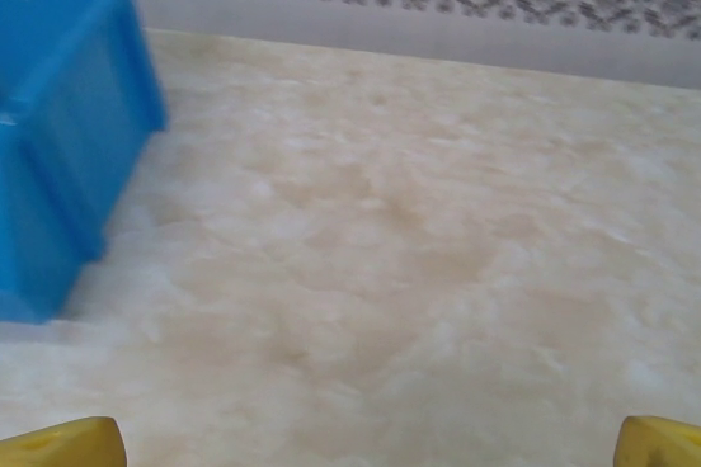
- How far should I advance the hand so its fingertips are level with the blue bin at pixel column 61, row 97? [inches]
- 8.2 inches
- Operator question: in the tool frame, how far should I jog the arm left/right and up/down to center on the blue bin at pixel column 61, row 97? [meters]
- left: 0.165 meters, up: 0.033 meters
